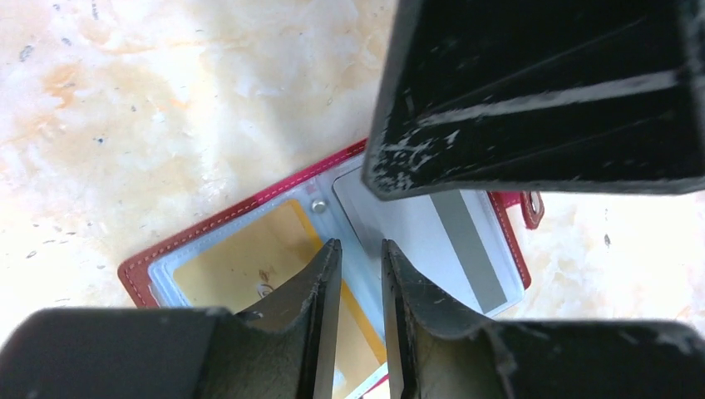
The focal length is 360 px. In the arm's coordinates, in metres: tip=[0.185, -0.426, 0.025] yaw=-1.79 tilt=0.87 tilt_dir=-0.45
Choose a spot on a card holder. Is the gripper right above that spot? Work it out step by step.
Card holder: at (199, 230)
Going straight down, the gripper lands at: (353, 243)
Offset right in the image ≈ -0.063 m
Offset up in the image ≈ 0.006 m
Image right, in the arm's axes = (cos(yaw), sin(yaw)) = (cos(-1.79), sin(-1.79)) = (-0.217, -0.976)
Image up, in the arm's axes = (-sin(yaw), cos(yaw)) = (0.976, -0.217)
Move = offset right * image right + offset up * image up = -0.063 * (-0.217, -0.976) + 0.006 * (0.976, -0.217) = (0.020, 0.060) m
Target = tip + move = (0.185, -0.426) + (0.020, 0.060) = (0.205, -0.366) m
Distance to move = sqrt(0.020^2 + 0.060^2) = 0.063 m
Lined up (within 0.02 m)? 0.063 >= 0.02, so no
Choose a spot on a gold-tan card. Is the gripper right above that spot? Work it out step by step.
Gold-tan card: at (241, 270)
Going straight down, the gripper lands at: (353, 243)
Offset right in the image ≈ -0.047 m
Offset up in the image ≈ -0.009 m
Image right, in the arm's axes = (cos(yaw), sin(yaw)) = (cos(-1.79), sin(-1.79)) = (-0.217, -0.976)
Image up, in the arm's axes = (-sin(yaw), cos(yaw)) = (0.976, -0.217)
Move = offset right * image right + offset up * image up = -0.047 * (-0.217, -0.976) + (-0.009) * (0.976, -0.217) = (0.001, 0.048) m
Target = tip + move = (0.185, -0.426) + (0.001, 0.048) = (0.186, -0.378) m
Distance to move = sqrt(0.001^2 + 0.048^2) = 0.048 m
Lined up (within 0.02 m)? 0.048 >= 0.02, so no
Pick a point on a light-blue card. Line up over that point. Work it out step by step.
Light-blue card: at (432, 241)
Going straight down, the gripper lands at: (353, 243)
Offset right in the image ≈ 0.037 m
Offset up in the image ≈ 0.000 m
Image right, in the arm's axes = (cos(yaw), sin(yaw)) = (cos(-1.79), sin(-1.79)) = (-0.217, -0.976)
Image up, in the arm's axes = (-sin(yaw), cos(yaw)) = (0.976, -0.217)
Move = offset right * image right + offset up * image up = 0.037 * (-0.217, -0.976) + 0.000 * (0.976, -0.217) = (-0.008, -0.036) m
Target = tip + move = (0.185, -0.426) + (-0.008, -0.036) = (0.177, -0.462) m
Distance to move = sqrt((-0.008)^2 + (-0.036)^2) = 0.037 m
Already lined up (within 0.02 m)? 0.037 >= 0.02, so no
